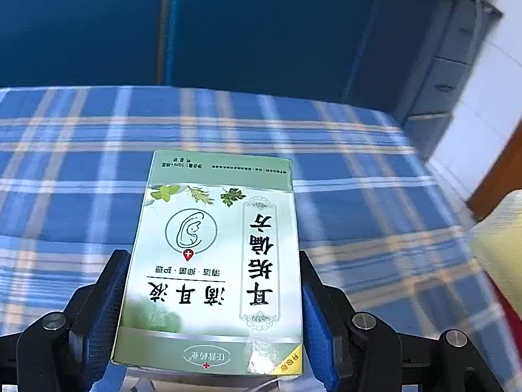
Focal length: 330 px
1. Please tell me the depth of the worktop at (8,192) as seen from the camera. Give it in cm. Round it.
Approx. 22cm.
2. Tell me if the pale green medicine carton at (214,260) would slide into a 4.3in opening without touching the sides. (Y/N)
Y.
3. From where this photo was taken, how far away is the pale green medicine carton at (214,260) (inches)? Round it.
Approx. 4in.
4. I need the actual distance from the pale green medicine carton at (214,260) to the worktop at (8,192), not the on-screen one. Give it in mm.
Approx. 200mm.
